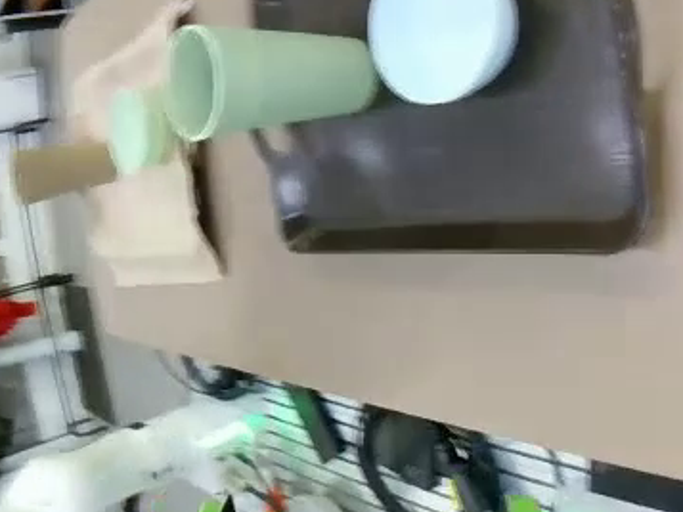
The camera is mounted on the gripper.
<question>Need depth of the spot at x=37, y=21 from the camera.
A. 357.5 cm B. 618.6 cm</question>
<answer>A.</answer>
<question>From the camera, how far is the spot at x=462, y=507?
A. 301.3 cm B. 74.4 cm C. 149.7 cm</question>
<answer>B.</answer>
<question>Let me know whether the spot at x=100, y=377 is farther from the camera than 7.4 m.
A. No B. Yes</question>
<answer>A.</answer>
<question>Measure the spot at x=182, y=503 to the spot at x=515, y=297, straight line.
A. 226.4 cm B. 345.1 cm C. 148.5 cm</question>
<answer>B.</answer>
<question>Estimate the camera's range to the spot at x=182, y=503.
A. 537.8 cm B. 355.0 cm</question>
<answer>B.</answer>
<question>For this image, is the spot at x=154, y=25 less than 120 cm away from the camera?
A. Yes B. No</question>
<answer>A.</answer>
